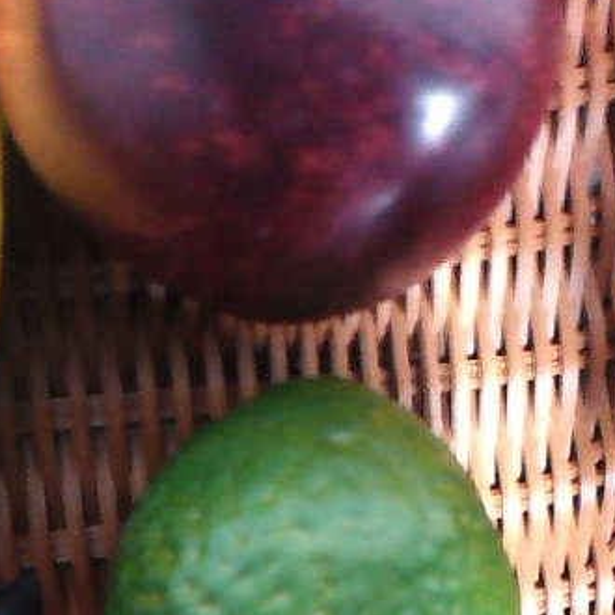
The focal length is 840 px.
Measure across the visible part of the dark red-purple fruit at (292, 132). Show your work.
Physical size ≈ 6.1 cm
Endpoints: (13, 132), (535, 132)
Size in pixels = 535 - 13 = 522 px
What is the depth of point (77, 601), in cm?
14.4
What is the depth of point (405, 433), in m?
0.116
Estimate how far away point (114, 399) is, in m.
0.142
